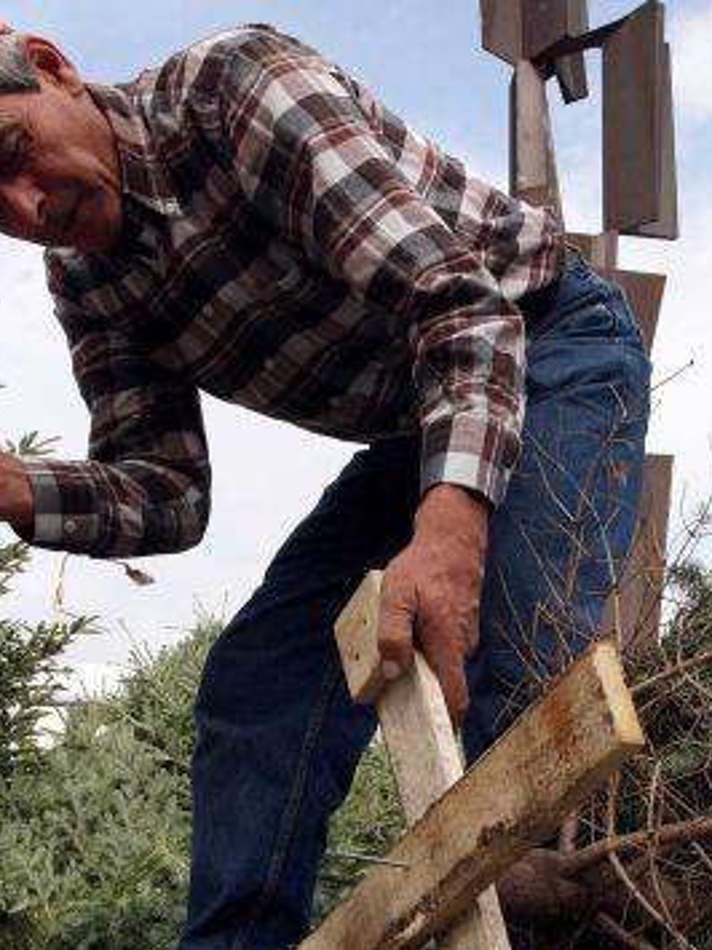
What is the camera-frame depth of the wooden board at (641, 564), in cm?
297.2
